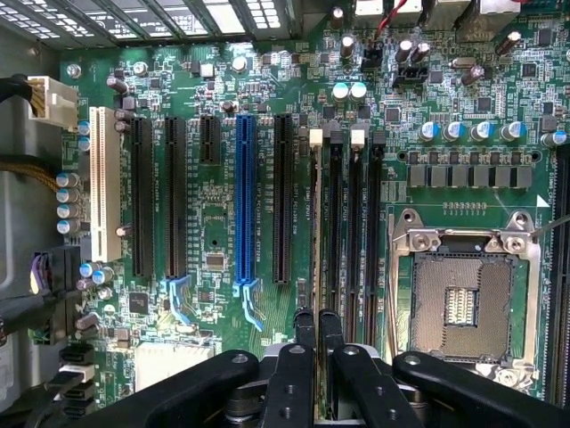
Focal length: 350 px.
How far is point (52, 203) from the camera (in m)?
0.21
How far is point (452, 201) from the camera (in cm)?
18.3
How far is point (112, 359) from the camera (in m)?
0.21
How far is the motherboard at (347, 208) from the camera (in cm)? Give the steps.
Real span ≈ 26.8 cm
Opposite edges: (62, 214), (554, 205)
Apparent span = √((554 − 62)² + (214 − 205)²) = 492 px
Depth = focal length × real span ÷ apparent span = 350 × 26.8 ÷ 492 = 19.1 cm
